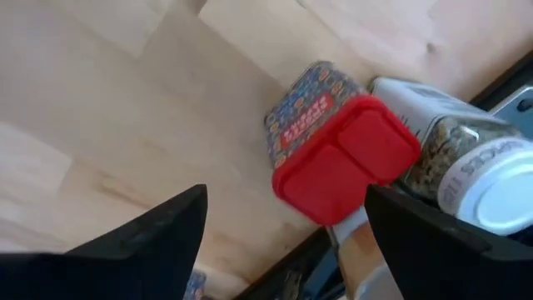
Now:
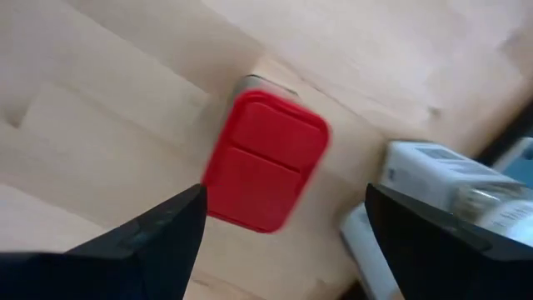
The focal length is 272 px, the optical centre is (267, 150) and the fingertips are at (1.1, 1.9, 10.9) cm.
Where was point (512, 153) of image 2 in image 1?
[507, 102]
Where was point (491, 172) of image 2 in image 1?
[480, 112]
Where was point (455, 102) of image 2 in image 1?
[456, 40]
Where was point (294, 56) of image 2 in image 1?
out of view
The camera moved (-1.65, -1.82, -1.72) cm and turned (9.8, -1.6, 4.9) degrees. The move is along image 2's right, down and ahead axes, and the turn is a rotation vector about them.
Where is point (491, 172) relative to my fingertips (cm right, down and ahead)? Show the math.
Same point in image 1: (480, 112)
Lens distortion: small
Corrected for the turn = (480, 112) rotated by (-9.8, 1.6, -4.9) degrees = (487, 140)
Disparity in y = 140 − 172 = -32 px
Pixels from centre = 140 − 150 = -10 px
Depth = (focal length × move down − pixels from centre × move ahead) / disparity = (272 × (-1.82) − (-10) × (-1.72)) / (-32) = (-495.04 − 17.2) / (-32) = -512.24 / (-32) = 16.0 cm
Right of the camera ≈ 13.4 cm
Down from the camera ≈ 1.3 cm
From the fingertips = (right, down, depth) − fingertips = (13.4, 1.3, 16.0) − (1.1, 1.9, 10.9) = (12.3, -0.6, 5.1) cm
Would closing now pinch that exact spot? no
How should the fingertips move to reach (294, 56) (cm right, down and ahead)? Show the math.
Same point in image 1: out of view, so can't triangulate
Depth ≈ 18.8 cm
Right of the camera = (x − centre x) × depth / focal length = (294 − 267) × 18.8 / 272 = 1.9 cm
Down from the camera = (y − centre y) × depth / focal length = (56 − 150) × 18.8 / 272 = -6.5 cm
From the fingertips = (right, down, depth) − fingertips = (1.9, -6.5, 18.8) − (1.1, 1.9, 10.9) = (0.8, -8.4, 7.9) cm
Would closing now pinch that exact spot? no
